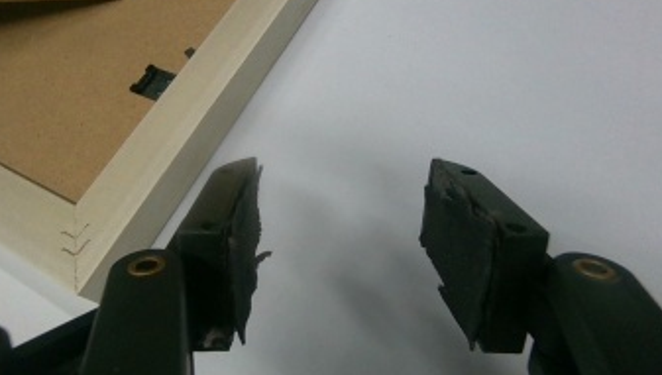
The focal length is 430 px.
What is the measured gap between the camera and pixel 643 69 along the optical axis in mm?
165

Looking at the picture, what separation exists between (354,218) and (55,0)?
18.4cm

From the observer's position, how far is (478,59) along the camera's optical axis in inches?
6.86

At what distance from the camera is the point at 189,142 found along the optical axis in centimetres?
14.8

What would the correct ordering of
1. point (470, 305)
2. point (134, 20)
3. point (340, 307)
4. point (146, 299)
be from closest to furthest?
point (146, 299) < point (470, 305) < point (340, 307) < point (134, 20)

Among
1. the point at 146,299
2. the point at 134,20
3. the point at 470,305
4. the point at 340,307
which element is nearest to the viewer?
the point at 146,299

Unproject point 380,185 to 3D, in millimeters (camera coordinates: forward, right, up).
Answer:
(152, 17, 1)

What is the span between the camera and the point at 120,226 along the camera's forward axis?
0.436 ft

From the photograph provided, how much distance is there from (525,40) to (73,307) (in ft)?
0.65

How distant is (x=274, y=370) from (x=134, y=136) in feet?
0.31

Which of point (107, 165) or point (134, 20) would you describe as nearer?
point (107, 165)

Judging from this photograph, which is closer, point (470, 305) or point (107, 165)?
point (470, 305)

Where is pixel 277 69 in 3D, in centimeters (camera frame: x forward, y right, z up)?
(18.2, -2.3, 5.1)

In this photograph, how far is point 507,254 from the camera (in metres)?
0.07

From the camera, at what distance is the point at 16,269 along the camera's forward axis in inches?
5.92

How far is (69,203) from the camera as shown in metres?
0.14

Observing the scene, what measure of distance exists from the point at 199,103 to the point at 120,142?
1.32 inches

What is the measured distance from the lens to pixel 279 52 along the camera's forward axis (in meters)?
0.18

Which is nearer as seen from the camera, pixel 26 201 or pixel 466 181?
pixel 466 181

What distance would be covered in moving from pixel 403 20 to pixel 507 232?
142 millimetres

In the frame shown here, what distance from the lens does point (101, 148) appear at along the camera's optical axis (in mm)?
154

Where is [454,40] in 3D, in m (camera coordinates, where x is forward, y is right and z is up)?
(0.180, 0.051, 0.062)

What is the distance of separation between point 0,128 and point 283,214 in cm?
12.4
